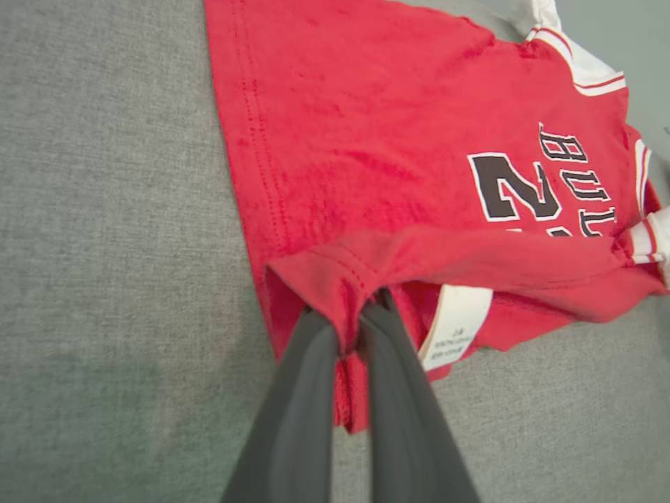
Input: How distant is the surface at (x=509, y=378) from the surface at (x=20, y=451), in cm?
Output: 19.8 cm
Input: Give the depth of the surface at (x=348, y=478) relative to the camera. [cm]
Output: 12.9 cm
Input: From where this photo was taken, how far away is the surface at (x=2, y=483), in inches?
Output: 3.5 in
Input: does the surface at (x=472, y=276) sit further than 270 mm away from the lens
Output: no
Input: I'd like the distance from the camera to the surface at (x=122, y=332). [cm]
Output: 10.8 cm
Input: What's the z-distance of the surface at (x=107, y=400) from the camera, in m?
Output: 0.102 m
